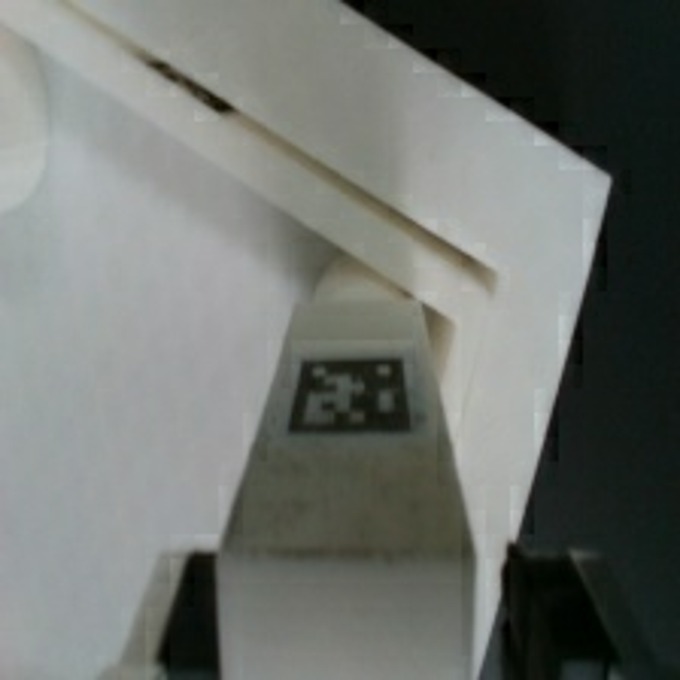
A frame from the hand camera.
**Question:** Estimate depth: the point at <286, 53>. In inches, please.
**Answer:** approximately 4.3 inches

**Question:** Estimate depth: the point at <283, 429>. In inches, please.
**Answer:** approximately 2.9 inches

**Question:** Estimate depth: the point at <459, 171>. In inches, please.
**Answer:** approximately 4.4 inches

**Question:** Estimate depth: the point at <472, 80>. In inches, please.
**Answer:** approximately 5.3 inches

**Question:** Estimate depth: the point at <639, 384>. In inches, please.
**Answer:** approximately 5.7 inches

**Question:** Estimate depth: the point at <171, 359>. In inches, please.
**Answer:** approximately 5.8 inches

